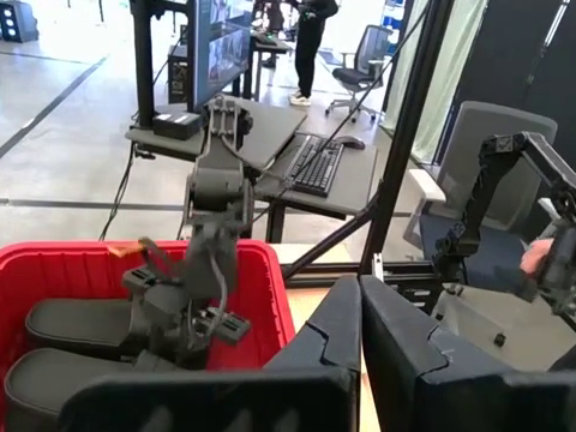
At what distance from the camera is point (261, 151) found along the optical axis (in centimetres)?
131.8

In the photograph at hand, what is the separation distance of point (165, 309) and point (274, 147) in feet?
3.13

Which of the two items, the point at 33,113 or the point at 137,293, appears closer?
the point at 137,293

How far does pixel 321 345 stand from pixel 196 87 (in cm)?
125.1

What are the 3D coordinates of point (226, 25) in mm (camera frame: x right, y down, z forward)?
(-208, -650, 1354)

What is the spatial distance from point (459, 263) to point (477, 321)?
4.240ft

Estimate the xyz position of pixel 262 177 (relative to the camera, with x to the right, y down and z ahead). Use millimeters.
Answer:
(-80, -126, 1275)

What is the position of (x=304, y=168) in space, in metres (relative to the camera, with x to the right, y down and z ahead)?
(0.059, -0.164, 1.350)

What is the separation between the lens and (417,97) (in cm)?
73.2

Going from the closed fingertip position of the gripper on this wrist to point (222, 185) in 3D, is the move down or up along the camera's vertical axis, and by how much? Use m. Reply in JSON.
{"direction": "up", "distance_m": 0.059}

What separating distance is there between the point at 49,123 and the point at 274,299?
12.761 feet

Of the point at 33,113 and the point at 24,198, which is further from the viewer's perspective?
the point at 33,113

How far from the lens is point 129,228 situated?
2.55m

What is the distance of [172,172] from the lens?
3.25 m

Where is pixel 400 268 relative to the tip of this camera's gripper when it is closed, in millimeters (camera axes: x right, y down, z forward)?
(292, 125, 946)

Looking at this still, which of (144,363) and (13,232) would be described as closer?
(144,363)

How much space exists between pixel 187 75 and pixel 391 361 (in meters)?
1.23

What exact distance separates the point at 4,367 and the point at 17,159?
3.05m

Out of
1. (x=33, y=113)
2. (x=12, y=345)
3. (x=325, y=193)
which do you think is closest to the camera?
(x=12, y=345)

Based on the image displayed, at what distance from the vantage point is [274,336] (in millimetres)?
587

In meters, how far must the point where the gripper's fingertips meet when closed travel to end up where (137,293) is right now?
0.50

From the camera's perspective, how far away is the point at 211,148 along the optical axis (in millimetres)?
550

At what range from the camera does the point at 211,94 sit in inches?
54.27

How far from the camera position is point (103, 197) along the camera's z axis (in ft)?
9.25

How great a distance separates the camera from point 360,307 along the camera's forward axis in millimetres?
83

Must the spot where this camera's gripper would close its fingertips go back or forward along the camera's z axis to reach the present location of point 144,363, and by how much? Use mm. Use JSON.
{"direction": "forward", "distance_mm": 470}

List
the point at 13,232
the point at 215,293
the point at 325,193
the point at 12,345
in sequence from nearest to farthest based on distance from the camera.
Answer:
the point at 215,293, the point at 12,345, the point at 325,193, the point at 13,232
